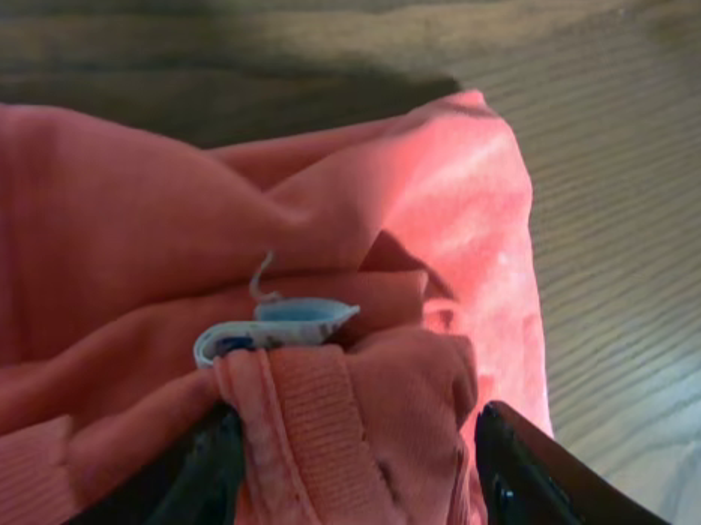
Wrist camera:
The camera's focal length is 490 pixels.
[request] Aligning with the red fabric located at (78, 233). Lateral correction? Vertical correction?
[reply] left: 0.066 m and up: 0.026 m
[request] What forward advance puts the fingertips level with the red fabric located at (78, 233)?
[reply] 0.035 m
